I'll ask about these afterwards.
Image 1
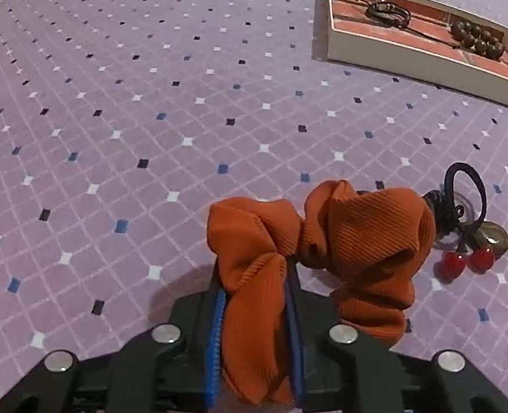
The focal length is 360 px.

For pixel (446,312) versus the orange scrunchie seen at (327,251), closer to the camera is the orange scrunchie seen at (327,251).
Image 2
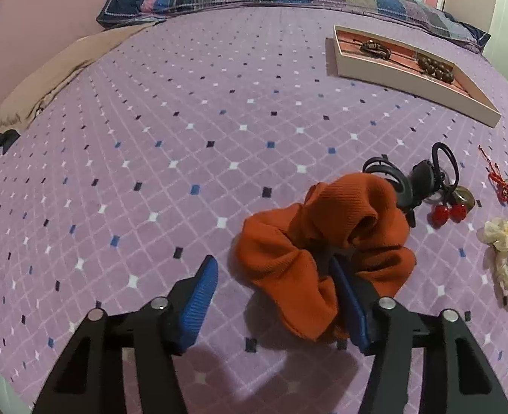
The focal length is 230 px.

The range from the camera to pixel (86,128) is 24.7 cm.
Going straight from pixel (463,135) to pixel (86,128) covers 52.4 cm.
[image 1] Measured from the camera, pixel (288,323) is 8.7 cm away.
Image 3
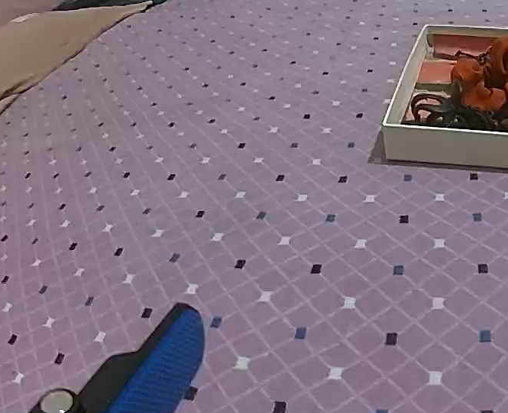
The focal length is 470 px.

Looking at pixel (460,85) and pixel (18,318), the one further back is pixel (460,85).
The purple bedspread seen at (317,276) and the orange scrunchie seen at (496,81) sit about 27.5 cm from each other.
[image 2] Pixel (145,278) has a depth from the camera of 13.5 cm.
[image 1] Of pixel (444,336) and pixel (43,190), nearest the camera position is pixel (444,336).
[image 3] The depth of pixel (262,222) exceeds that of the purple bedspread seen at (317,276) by 5.5 cm.
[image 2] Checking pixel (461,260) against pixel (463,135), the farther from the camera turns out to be pixel (463,135).
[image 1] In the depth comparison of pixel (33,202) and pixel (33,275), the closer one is pixel (33,275).
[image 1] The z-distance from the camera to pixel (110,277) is 17.6 cm.
